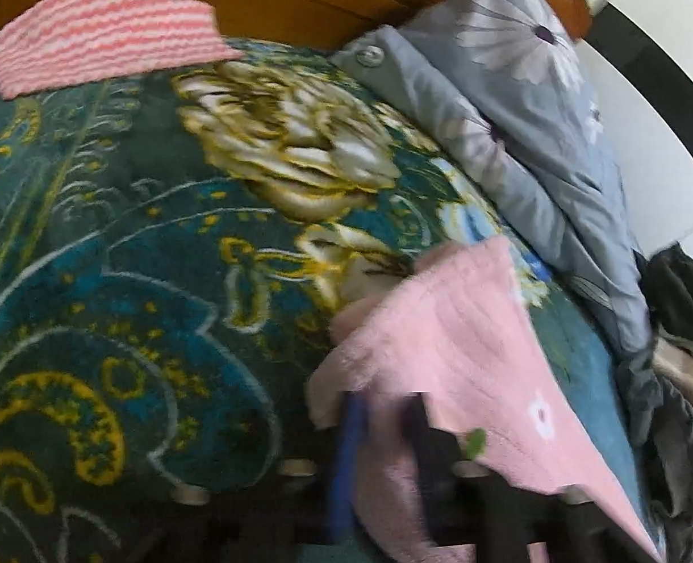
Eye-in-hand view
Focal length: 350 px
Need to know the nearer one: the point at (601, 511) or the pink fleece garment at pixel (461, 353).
point at (601, 511)
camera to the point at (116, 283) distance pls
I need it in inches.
4.8
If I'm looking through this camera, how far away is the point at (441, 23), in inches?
14.4
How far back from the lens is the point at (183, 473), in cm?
9.8
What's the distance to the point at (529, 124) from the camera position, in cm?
35.5
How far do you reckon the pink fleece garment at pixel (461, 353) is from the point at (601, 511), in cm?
10.3
